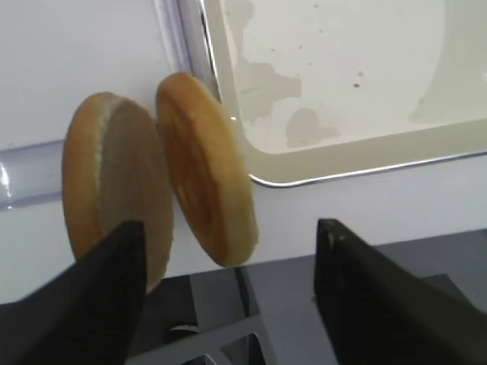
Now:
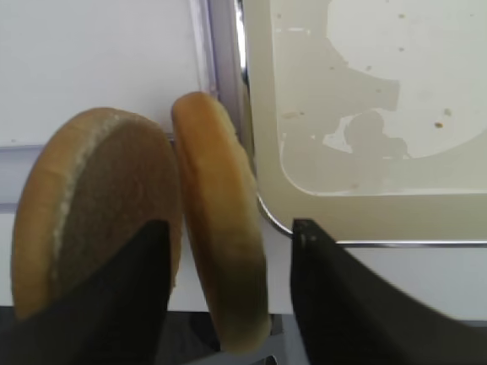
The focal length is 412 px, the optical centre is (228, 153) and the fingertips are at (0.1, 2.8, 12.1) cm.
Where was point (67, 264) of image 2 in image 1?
[105, 200]
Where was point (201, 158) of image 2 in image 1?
[192, 113]
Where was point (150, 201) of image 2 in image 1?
[148, 169]
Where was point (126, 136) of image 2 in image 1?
[126, 111]
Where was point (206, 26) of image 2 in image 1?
[172, 29]
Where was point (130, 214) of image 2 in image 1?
[136, 175]
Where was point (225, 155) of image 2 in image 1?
[211, 108]
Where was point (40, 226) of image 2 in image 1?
[83, 170]
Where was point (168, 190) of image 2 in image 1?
[157, 162]
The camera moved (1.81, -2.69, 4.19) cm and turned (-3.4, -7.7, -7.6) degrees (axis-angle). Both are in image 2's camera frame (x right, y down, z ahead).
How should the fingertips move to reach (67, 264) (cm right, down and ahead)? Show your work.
In image 1: (105, 200)
Lens distortion: small
Corrected for the turn = (105, 200) rotated by (3.4, 7.7, 7.6) degrees = (160, 162)
Parallax in y = 162 - 264 = -102 px
Pixels from centre = 162 - 153 = 9 px
Depth = (focal length × move down - pixels from centre × move ahead) / parallax = (412 × (-2.69) - 9 × 4.19) / (-102) = (-1108.28 - 37.71) / (-102) = -1145.99 / (-102) = 11.2 cm
Right of the camera = (x - centre x) × depth / focal length = (67 - 228) × 11.2 / 412 = -4.4 cm
Down from the camera = (y - centre y) × depth / focal length = (264 - 153) × 11.2 / 412 = 3.0 cm
From the fingertips = (right, down, depth) - fingertips = (-4.4, 3.0, 11.2) - (0.1, 2.8, 12.1) = (-4.5, 0.2, -0.9) cm
Between the fingers? maybe
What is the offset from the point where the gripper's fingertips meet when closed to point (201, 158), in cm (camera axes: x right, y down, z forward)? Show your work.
In image 1: (192, 113)
Lens distortion: small
Corrected for the turn = (192, 113) rotated by (3.4, 7.7, 7.6) degrees = (255, 88)
Parallax in y = 88 - 158 = -70 px
Pixels from centre = 88 - 153 = -65 px
Depth = (focal length × move down - pixels from centre × move ahead) / parallax = (412 × (-2.69) - (-65) × 4.19) / (-70) = (-1108.28 - (-272.35)) / (-70) = -835.93 / (-70) = 11.9 cm
Right of the camera = (x - centre x) × depth / focal length = (201 - 228) × 11.9 / 412 = -0.8 cm
Down from the camera = (y - centre y) × depth / focal length = (158 - 153) × 11.9 / 412 = 0.1 cm
From the fingertips = (right, down, depth) - fingertips = (-0.8, 0.1, 11.9) - (0.1, 2.8, 12.1) = (-0.9, -2.7, -0.2) cm
Between the fingers? no
